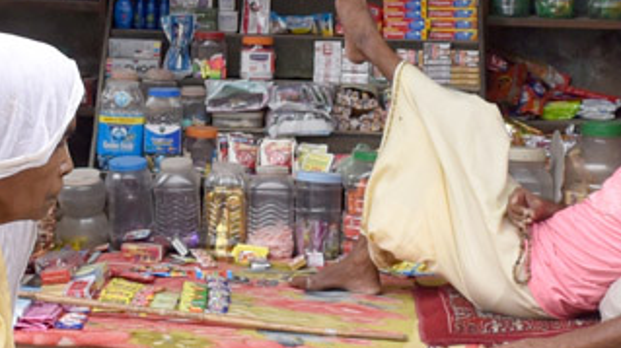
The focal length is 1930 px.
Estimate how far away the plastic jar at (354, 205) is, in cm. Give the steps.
Endpoints: (363, 144), (341, 253)
Actual size ≈ 38.5 cm
Apparent size = √((363 - 341)² + (253 - 144)²) = 111 px
Distance from the camera = focal length · actual size / apparent size = 1930 · 38.5 / 111 = 669.4 cm
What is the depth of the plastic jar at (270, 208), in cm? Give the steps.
Endpoints: (273, 166), (273, 258)
Actual size ≈ 32.0 cm
Apparent size = 258 - 166 = 92 px
Distance from the camera = focal length · actual size / apparent size = 1930 · 32.0 / 92 = 671.3 cm
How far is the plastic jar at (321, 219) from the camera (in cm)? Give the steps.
Endpoints: (318, 172), (318, 266)
Actual size ≈ 32.6 cm
Apparent size = 266 - 172 = 94 px
Distance from the camera = focal length · actual size / apparent size = 1930 · 32.6 / 94 = 669.3 cm
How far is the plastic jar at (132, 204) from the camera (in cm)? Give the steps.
Endpoints: (127, 155), (131, 240)
Actual size ≈ 29.9 cm
Apparent size = √((131 - 127)² + (240 - 155)²) = 85 px
Distance from the camera = focal length · actual size / apparent size = 1930 · 29.9 / 85 = 678.9 cm
